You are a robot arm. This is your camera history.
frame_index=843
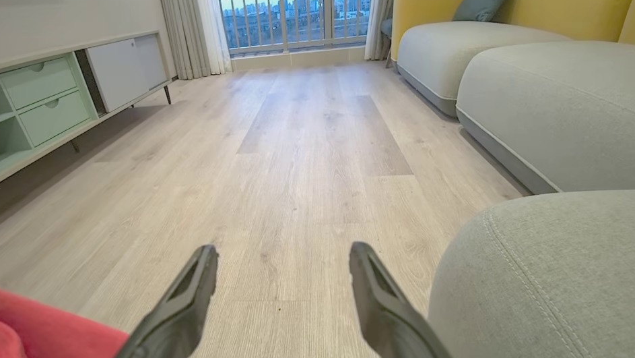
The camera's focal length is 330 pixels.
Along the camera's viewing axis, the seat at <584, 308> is 0.9 feet out.
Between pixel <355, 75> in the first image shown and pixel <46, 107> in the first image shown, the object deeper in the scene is pixel <355, 75> in the first image shown.
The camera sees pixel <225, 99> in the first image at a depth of 8.6 feet.
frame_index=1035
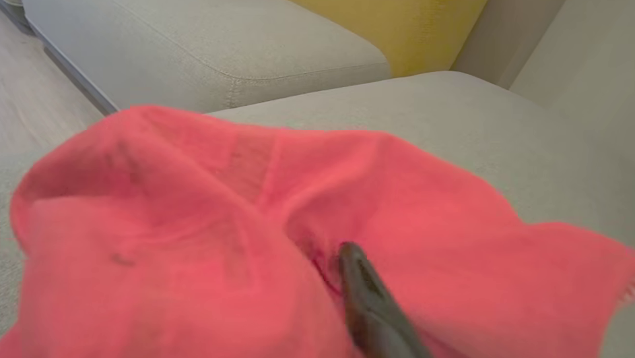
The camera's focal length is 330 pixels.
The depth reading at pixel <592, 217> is 1.5 feet.
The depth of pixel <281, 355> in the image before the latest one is 2.1 feet.
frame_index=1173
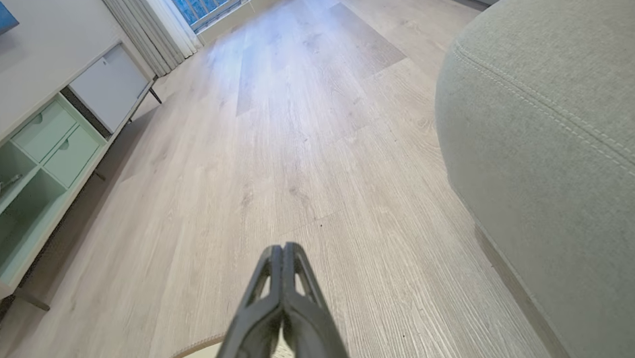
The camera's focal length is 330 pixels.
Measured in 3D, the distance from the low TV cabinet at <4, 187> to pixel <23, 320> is 1.8 feet.
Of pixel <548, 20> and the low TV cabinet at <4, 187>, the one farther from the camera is the low TV cabinet at <4, 187>.
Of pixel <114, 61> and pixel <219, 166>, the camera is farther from pixel <114, 61>.
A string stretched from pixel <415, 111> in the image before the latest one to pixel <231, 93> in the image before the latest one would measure 1.0 feet.
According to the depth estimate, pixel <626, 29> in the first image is 4.7 feet from the camera.
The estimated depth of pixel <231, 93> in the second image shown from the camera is 1.8 feet.
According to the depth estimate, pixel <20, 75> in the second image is 3.3 feet from the camera.
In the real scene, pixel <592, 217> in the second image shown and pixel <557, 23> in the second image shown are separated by 2.4 feet, point to point.
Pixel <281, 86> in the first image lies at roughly 9.4 feet from the camera.
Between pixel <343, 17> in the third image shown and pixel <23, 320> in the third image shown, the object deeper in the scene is pixel <343, 17> in the third image shown.
